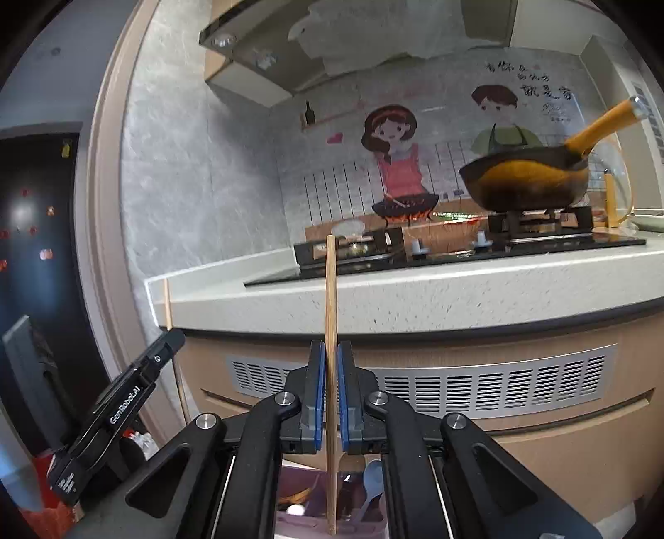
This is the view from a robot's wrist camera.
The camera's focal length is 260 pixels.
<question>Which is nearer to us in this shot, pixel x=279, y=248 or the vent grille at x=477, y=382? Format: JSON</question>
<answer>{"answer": "vent grille at x=477, y=382"}</answer>
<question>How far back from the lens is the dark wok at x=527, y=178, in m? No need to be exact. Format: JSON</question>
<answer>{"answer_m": 0.29}</answer>
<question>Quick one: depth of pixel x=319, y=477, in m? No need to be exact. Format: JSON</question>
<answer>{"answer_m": 0.26}</answer>
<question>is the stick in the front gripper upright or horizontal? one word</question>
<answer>Upright</answer>
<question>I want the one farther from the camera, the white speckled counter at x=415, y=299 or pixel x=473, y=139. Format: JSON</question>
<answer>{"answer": "pixel x=473, y=139"}</answer>
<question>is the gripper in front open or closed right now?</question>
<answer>It's closed on a thin wooden stick.</answer>
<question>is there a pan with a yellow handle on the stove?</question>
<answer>Yes, a dark pan with a yellow handle is sitting on the right burner.</answer>
